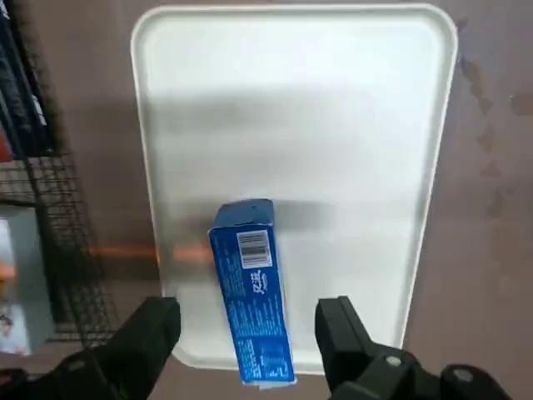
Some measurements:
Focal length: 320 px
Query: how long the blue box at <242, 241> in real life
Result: Around 18.6 cm long.
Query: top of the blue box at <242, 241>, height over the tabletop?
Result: It reaches 6.2 cm.
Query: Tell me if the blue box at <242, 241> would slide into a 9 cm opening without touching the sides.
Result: Yes
